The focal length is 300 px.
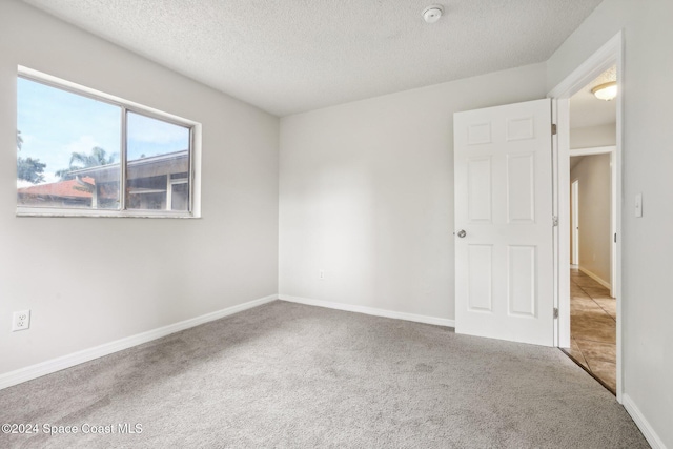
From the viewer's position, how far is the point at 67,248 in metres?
2.15

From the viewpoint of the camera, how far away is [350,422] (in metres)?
1.55

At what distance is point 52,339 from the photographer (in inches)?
81.8

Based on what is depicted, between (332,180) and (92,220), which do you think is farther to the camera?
(332,180)

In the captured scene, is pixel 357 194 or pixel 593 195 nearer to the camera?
pixel 357 194

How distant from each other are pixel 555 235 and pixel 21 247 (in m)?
3.86

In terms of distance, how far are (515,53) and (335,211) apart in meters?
2.29

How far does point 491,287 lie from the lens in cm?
271

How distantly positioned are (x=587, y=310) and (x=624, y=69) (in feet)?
9.77

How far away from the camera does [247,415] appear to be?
1605 millimetres

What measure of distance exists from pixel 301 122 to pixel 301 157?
453mm

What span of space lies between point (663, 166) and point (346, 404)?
1917 mm

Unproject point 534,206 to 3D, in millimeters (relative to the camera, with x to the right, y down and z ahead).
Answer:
(1670, -151, 2568)

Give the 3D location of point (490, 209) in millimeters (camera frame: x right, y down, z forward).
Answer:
(1372, -131, 2715)

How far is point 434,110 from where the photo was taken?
10.3 feet

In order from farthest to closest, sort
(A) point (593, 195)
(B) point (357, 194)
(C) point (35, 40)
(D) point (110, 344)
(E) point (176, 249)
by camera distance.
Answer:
1. (A) point (593, 195)
2. (B) point (357, 194)
3. (E) point (176, 249)
4. (D) point (110, 344)
5. (C) point (35, 40)

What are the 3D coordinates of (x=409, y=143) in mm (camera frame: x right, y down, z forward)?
(780, -864, 3252)

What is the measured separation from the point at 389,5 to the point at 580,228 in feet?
22.9

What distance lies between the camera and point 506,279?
2.66m

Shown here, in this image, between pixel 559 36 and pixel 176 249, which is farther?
pixel 176 249

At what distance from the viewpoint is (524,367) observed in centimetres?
214

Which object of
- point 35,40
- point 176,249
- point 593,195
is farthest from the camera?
point 593,195

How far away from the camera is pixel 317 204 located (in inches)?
151
